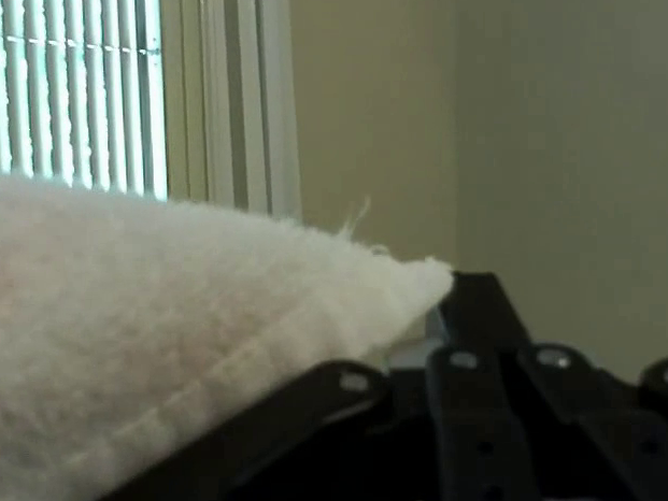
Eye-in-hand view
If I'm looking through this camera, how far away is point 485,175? 102.7 cm
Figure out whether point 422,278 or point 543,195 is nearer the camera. Point 422,278
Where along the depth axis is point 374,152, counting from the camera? 96.7 cm
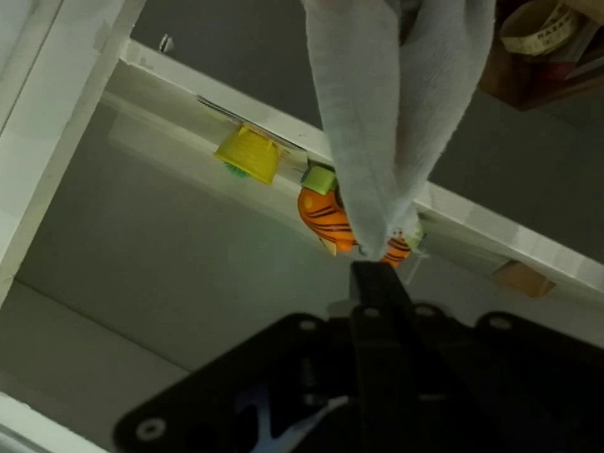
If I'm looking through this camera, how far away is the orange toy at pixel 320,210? 39.2 cm
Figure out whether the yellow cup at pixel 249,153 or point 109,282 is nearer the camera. The yellow cup at pixel 249,153
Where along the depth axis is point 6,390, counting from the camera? 36.0 cm
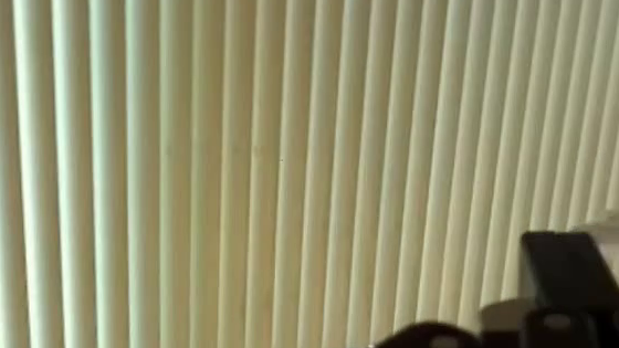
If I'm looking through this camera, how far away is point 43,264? 52.7 cm
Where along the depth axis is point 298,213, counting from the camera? 57.1 cm
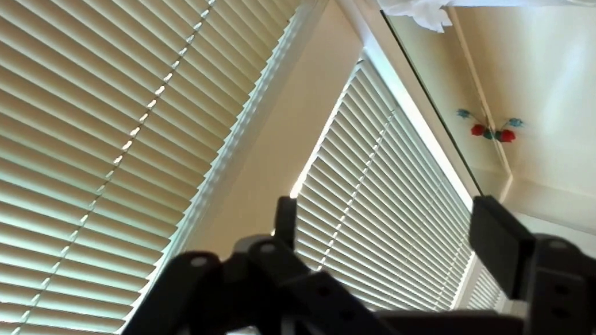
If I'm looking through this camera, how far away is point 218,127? 60.3 cm
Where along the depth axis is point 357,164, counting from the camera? 85.7 cm
